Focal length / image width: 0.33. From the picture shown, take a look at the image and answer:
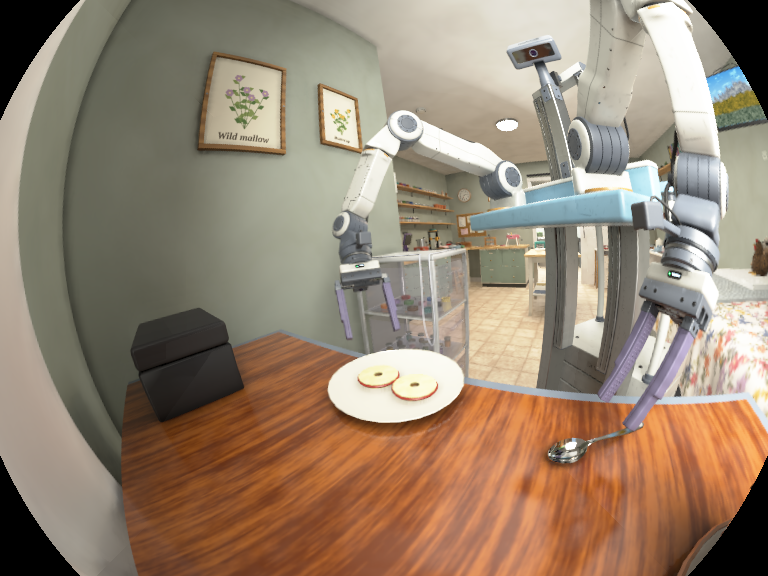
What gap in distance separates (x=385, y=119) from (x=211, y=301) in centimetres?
133.3

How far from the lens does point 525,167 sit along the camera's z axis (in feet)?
13.310

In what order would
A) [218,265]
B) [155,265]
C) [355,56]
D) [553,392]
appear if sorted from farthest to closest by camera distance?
[355,56] > [218,265] > [155,265] > [553,392]

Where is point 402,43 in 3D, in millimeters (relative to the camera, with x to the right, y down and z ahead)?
(127, -1675, 1148)

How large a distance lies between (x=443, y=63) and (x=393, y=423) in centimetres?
226.0

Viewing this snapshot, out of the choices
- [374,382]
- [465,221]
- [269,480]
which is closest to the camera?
[269,480]

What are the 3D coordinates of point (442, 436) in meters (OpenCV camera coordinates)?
(0.064, 0.162, 0.238)

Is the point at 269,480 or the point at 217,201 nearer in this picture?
the point at 269,480

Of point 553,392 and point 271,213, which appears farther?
point 271,213

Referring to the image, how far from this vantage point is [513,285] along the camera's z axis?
14.180 feet

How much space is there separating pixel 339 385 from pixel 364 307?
844mm

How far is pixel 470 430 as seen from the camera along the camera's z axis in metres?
0.238

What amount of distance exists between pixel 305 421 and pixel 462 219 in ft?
17.916

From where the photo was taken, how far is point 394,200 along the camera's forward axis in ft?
4.460

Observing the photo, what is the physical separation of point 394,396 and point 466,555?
0.757 ft

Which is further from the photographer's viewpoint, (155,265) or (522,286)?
(522,286)

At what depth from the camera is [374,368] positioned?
394 millimetres

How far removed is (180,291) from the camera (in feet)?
1.856

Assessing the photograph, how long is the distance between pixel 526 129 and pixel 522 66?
299.8cm

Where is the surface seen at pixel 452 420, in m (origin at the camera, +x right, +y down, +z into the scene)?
(0.081, 0.156, 0.262)

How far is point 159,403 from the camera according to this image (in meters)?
0.242

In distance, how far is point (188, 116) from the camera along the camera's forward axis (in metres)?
0.499

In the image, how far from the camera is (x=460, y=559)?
0.096 m
